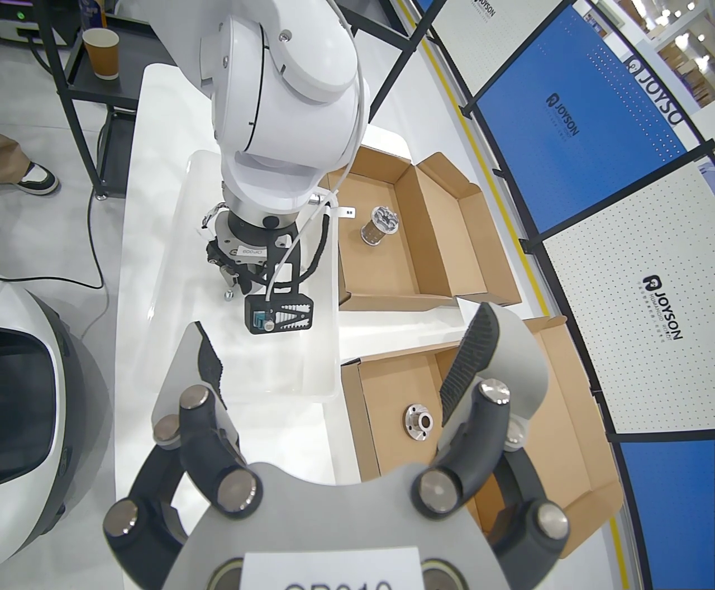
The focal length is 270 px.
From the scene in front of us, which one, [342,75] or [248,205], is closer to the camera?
[342,75]

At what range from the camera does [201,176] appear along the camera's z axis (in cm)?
39.6

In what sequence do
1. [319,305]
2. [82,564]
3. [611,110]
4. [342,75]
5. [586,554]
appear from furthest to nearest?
1. [611,110]
2. [586,554]
3. [82,564]
4. [319,305]
5. [342,75]

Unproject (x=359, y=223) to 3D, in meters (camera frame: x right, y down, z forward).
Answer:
(0.015, -0.129, 0.521)

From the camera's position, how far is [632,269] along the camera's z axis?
1.66m

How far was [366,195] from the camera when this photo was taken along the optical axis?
0.56 m

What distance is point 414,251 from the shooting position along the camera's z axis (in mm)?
558

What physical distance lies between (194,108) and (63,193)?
3.188 feet

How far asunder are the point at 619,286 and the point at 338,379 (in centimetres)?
229.0

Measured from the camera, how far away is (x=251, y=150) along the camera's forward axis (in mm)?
181

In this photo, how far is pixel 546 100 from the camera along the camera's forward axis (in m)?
2.00

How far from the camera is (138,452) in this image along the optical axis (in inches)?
10.62

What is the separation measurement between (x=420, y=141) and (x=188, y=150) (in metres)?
1.75

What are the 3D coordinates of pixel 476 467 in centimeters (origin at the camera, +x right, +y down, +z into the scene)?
(2.9, 4.2, 6.2)

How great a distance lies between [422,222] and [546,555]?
1.766 feet

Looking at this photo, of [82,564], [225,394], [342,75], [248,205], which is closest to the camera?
[342,75]

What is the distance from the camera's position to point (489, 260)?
64.7cm

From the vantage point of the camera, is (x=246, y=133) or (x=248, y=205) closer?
(x=246, y=133)

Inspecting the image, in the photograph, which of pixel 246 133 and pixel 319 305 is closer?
pixel 246 133

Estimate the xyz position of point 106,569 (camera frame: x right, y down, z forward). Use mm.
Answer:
(-717, 812, 691)

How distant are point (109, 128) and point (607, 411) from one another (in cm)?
314.5

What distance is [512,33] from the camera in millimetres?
2091

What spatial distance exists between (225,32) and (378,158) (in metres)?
0.46
